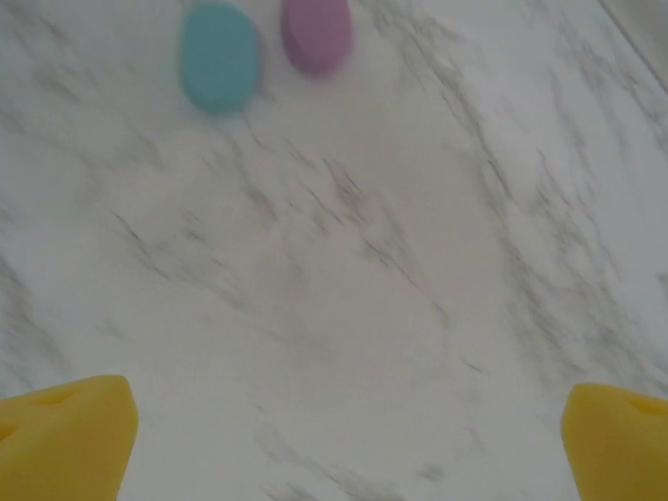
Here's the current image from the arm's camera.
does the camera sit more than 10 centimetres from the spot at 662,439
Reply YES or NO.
NO
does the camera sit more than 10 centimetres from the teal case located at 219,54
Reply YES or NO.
YES
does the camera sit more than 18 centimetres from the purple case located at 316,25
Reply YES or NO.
YES
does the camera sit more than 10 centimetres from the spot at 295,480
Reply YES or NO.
YES
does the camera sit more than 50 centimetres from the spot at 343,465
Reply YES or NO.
NO
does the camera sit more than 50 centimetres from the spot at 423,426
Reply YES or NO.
NO
